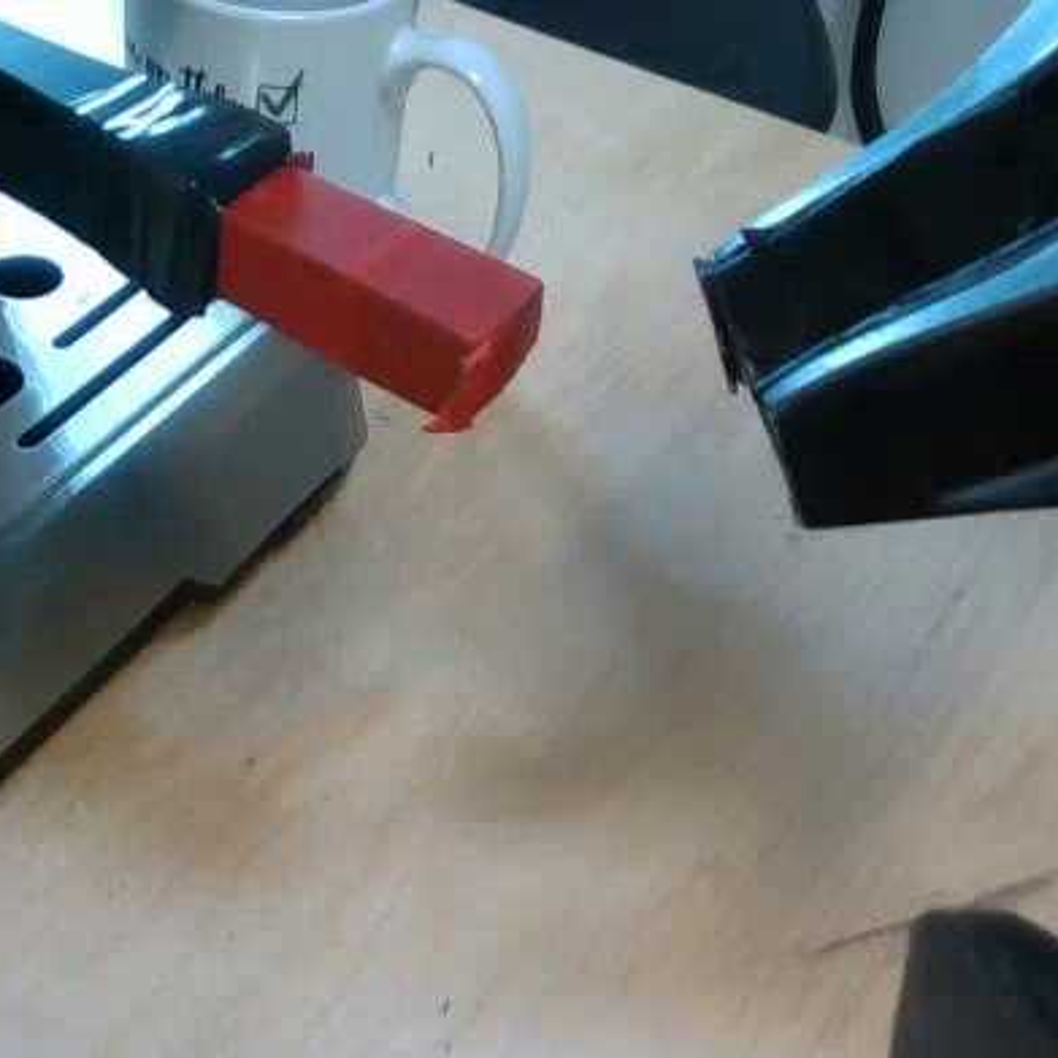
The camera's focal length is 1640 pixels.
### Would you say the red block at (377, 282) or the white mug at (339, 93) is farther from the camera?
white mug

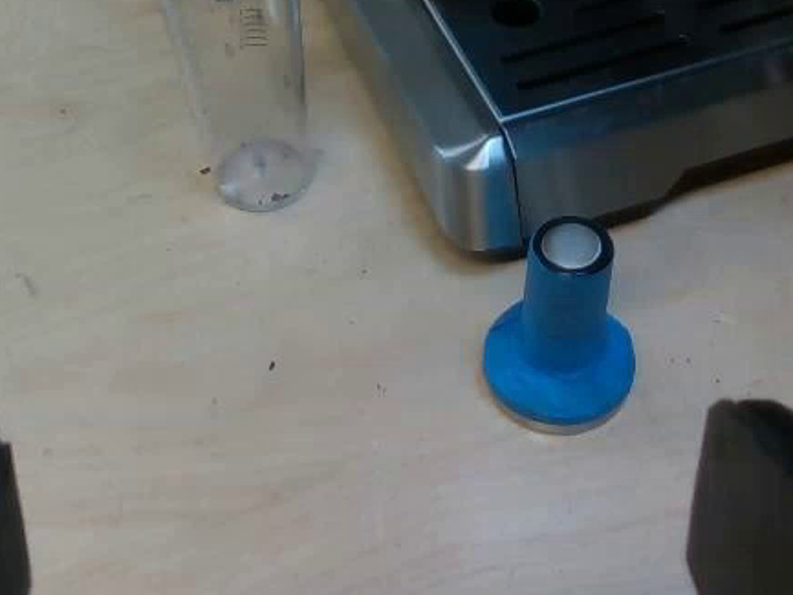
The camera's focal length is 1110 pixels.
### Would you say the blue tamper at (561, 343) or the wooden table at (0, 240) is farther from the camera?
wooden table

